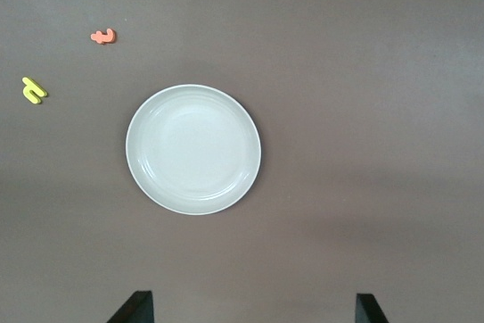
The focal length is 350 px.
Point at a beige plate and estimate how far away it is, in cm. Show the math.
Location: (193, 149)
Endpoints: (126, 149), (261, 149)
Size in pixels = 261 - 126 = 135 px
True size: about 20.1 cm
Distance from the camera = focal length * true size / size in pixels = 350 * 20.1 / 135 = 52.1 cm
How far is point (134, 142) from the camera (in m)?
0.511
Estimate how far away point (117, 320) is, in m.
0.123
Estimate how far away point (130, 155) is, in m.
0.512
